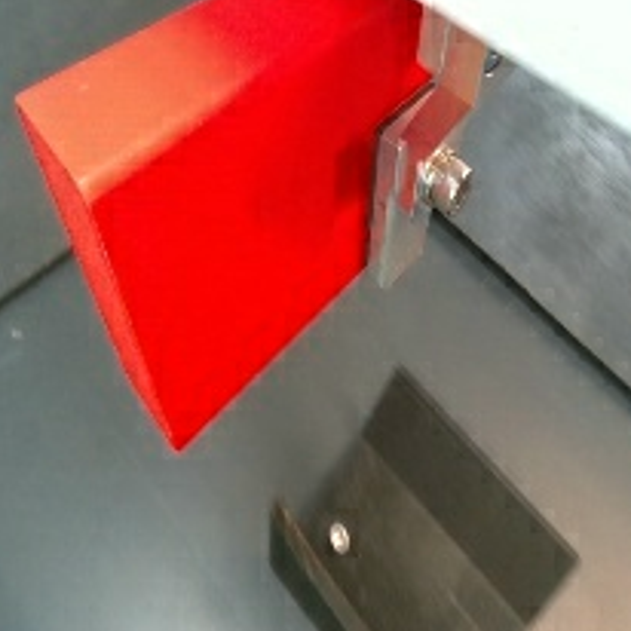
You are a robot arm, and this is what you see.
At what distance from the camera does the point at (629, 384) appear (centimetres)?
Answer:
I'd say 31.8 centimetres.
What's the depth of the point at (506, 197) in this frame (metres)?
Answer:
It's about 0.348 metres away.
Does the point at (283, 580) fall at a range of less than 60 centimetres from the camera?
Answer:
yes
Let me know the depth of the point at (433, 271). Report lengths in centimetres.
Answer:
About 35.8 centimetres.
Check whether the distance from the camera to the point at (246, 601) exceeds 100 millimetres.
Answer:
yes
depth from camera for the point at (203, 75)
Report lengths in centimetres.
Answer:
Maybe 9.1 centimetres.
